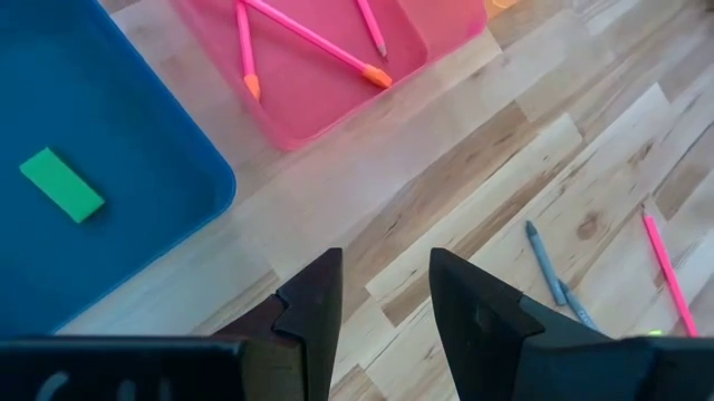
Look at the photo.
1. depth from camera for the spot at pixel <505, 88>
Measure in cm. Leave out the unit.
34.7
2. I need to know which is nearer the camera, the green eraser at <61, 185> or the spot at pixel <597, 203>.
green eraser at <61, 185>
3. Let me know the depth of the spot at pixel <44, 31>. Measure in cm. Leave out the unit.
23.3
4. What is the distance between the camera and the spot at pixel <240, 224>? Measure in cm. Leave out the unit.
26.1
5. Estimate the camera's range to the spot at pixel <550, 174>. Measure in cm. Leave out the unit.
35.5
